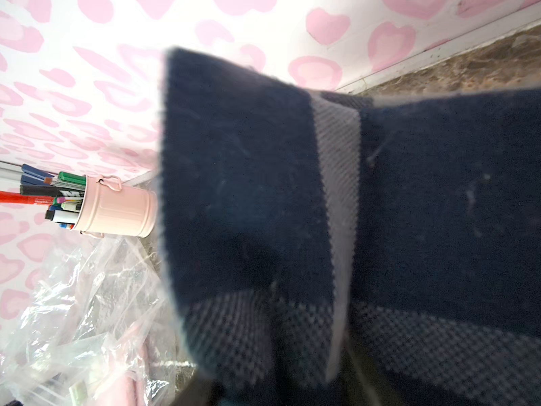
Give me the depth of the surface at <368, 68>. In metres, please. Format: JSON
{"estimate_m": 0.229}
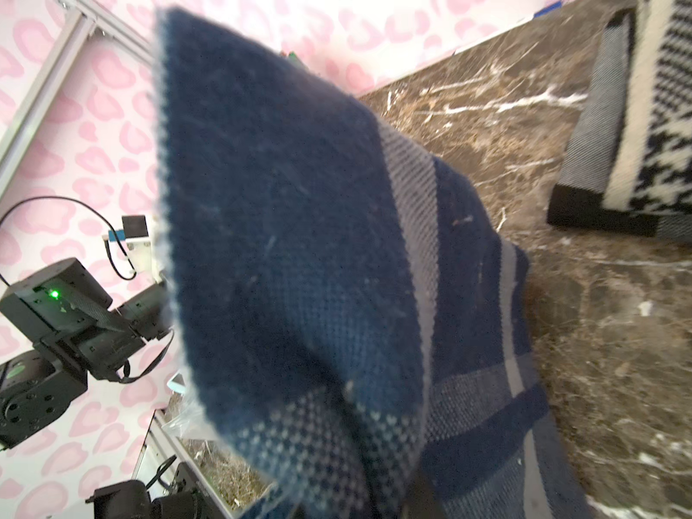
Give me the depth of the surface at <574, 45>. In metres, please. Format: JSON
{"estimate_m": 0.318}
